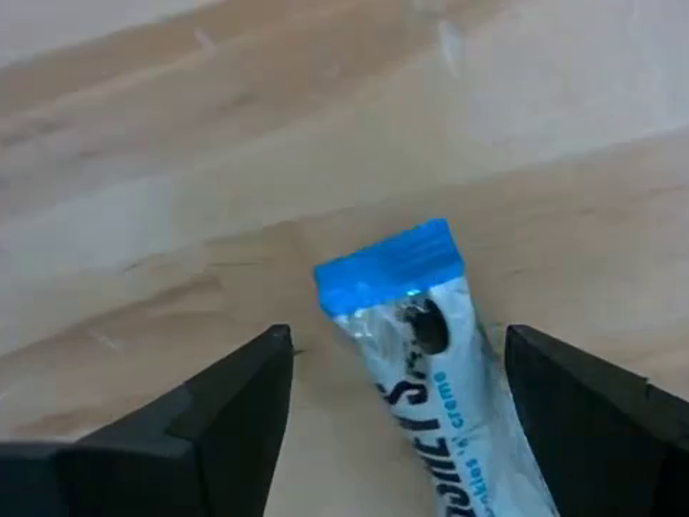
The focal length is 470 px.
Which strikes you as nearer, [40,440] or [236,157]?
[236,157]

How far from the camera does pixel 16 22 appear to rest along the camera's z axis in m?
0.097

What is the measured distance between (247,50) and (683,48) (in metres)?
0.088

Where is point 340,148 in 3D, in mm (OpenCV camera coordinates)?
(-1, -24, 102)

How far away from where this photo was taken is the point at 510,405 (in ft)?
0.361

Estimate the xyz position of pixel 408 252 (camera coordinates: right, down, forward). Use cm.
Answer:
(1.3, -0.1, 9.5)

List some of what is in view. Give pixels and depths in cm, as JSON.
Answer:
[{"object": "blue-and-white bar", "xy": [427, 375], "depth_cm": 9.7}]

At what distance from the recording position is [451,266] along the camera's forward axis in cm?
9.2

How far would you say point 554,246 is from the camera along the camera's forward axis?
0.349ft

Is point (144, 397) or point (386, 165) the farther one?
point (144, 397)

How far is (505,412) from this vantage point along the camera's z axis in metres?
0.108

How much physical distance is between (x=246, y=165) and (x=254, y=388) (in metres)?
0.050

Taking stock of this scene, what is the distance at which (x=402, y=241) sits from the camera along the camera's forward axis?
0.096 meters

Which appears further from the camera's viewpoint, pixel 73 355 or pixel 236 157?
pixel 73 355

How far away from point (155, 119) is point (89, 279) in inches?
1.73

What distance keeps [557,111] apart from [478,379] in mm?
60

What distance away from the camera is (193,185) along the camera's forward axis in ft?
0.349

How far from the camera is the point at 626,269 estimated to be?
0.107 meters
